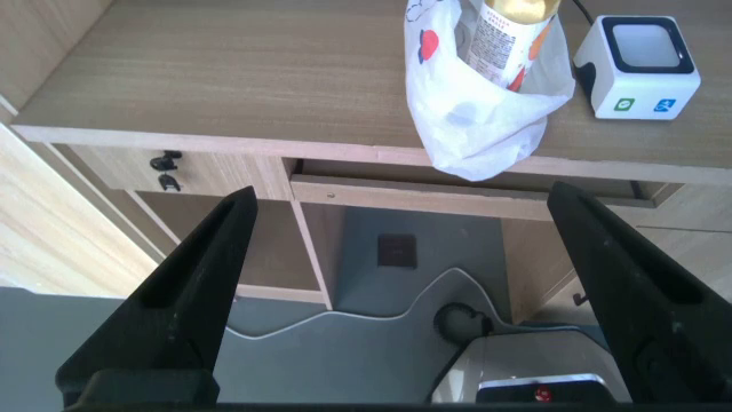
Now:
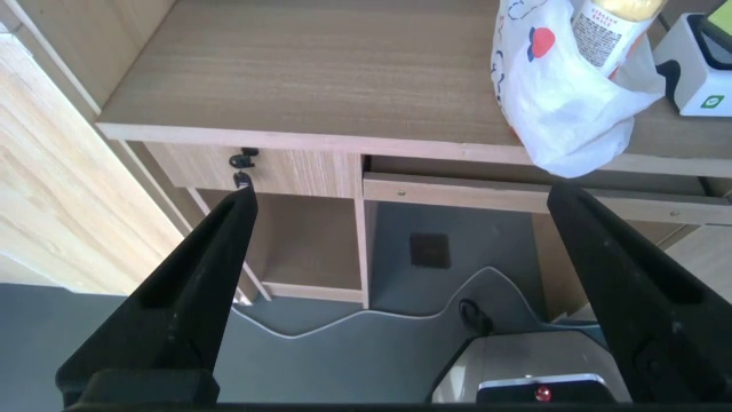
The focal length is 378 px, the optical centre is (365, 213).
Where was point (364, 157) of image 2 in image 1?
[286, 159]
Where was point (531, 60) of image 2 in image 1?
[421, 62]
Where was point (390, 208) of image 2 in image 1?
[358, 209]
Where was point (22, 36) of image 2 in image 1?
out of view
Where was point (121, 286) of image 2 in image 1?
[81, 287]
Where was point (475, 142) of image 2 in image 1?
[386, 144]
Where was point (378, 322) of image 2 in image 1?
[343, 323]
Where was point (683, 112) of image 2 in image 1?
[598, 115]
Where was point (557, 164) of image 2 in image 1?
[458, 167]
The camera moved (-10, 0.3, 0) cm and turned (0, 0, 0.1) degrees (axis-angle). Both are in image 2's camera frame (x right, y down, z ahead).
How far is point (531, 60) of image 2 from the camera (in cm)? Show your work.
In image 1: (421, 62)
Lens distortion: small
With the camera's turn undone = (421, 62) rotated by (0, 0, -0.1) degrees = (421, 62)
Parallax in x = 421 - 531 = -110 px
Pixels from centre = 421 - 365 = 56 px
Depth = (focal length · move right - pixels from centre · move ahead) / parallax = (378 · (-10) - 56 · 0) / (-110) = (-3780 - 0) / (-110) = -3780 / (-110) = 34.4 cm
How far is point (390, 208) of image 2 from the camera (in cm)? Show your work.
In image 1: (358, 209)
Lens distortion: small
With the camera's turn undone = (358, 209) rotated by (0, 0, -0.1) degrees = (358, 209)
Parallax in x = 358 - 390 = -32 px
Pixels from centre = 358 - 365 = -7 px
Depth = (focal length · move right - pixels from centre · move ahead) / parallax = (378 · (-10) - (-7) · 0) / (-32) = (-3780 - 0) / (-32) = -3780 / (-32) = 118.1 cm
